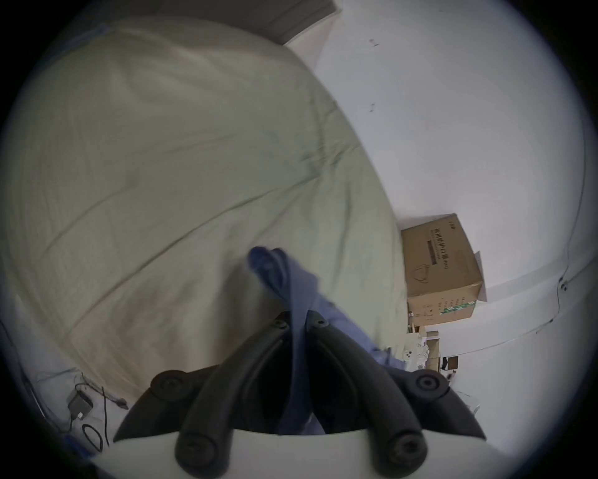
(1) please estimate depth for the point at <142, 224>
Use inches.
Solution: 3.4 in
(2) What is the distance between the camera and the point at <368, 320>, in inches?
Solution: 13.5 in
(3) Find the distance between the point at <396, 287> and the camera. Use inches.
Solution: 25.4 in
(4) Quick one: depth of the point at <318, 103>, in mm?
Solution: 474 mm
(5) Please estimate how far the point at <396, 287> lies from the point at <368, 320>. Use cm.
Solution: 39.3 cm
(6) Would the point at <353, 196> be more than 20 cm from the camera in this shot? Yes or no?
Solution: yes
